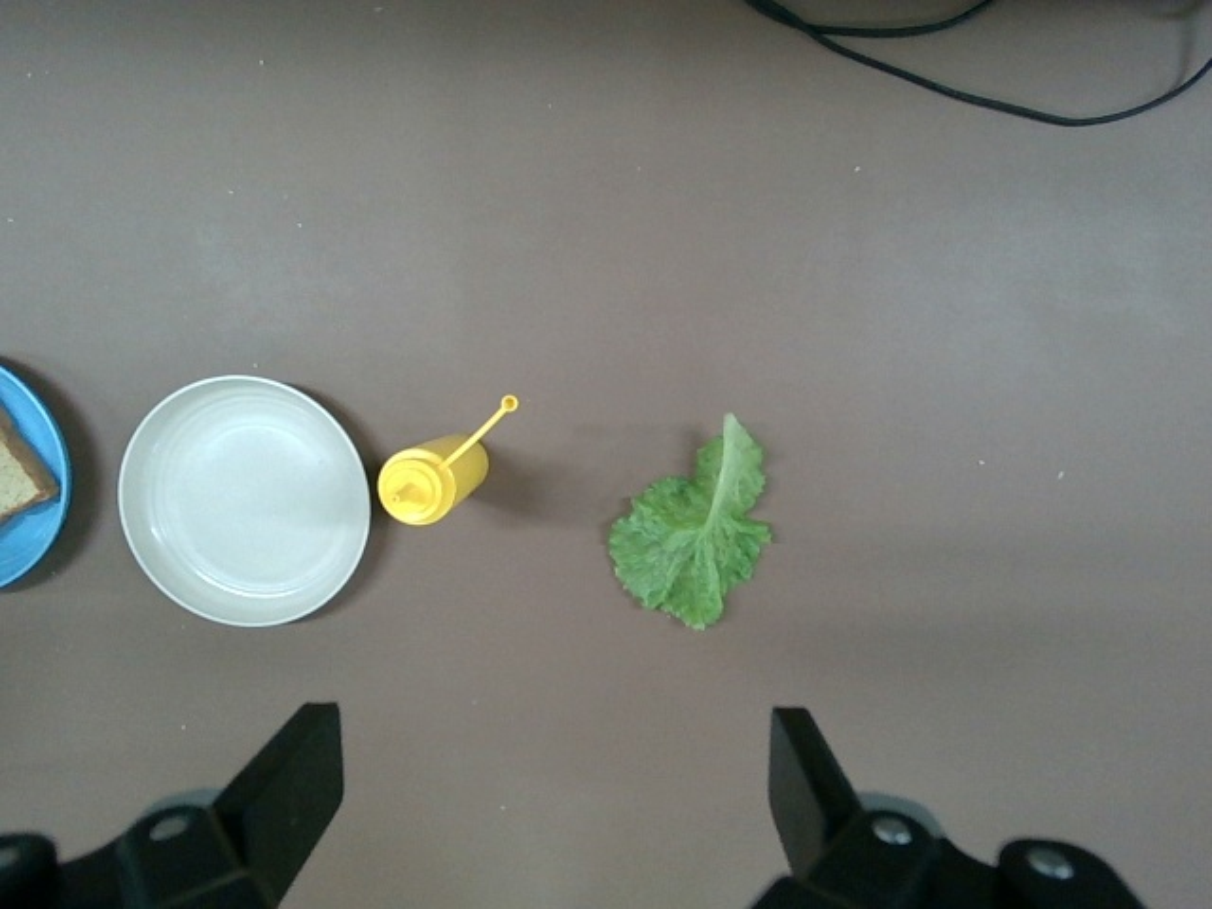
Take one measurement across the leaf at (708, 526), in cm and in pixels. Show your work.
Real size ~ 14.0 cm
Edges: (636, 598), (762, 473)
Apparent size = sqrt((762 - 636)**2 + (598 - 473)**2) = 177 px
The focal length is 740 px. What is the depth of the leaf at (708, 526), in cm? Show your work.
Depth = focal length * real size / apparent size = 740 * 14.0 / 177 = 58.5 cm
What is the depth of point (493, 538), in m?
0.59
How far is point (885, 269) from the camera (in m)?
0.56
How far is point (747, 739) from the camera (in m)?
0.61
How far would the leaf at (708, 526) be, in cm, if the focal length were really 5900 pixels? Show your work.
Depth = focal length * real size / apparent size = 5900 * 14.0 / 177 = 466.7 cm
